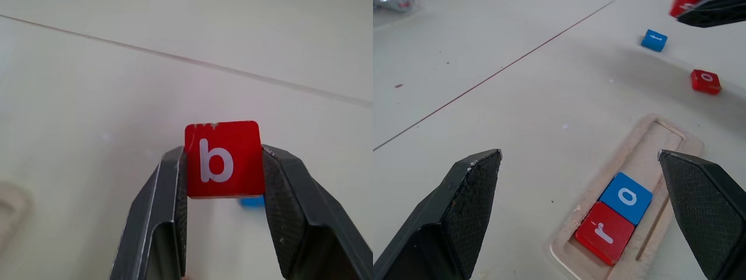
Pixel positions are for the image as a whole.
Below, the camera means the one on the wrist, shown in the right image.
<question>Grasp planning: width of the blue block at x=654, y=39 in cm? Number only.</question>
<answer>3.0</answer>
